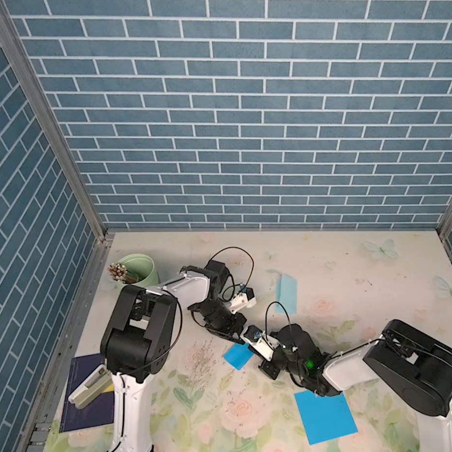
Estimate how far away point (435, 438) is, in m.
0.587
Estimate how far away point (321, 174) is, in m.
1.092
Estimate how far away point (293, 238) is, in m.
1.221
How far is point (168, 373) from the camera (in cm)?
91.0
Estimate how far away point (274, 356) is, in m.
0.846
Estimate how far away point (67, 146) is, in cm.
101.2
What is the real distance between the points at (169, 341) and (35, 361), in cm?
54.0
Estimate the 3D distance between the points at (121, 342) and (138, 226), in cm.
76.1
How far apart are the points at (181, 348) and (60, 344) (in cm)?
36.1
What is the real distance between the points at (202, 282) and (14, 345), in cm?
47.7
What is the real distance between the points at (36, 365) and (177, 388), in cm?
37.2
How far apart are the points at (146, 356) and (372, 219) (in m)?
0.936
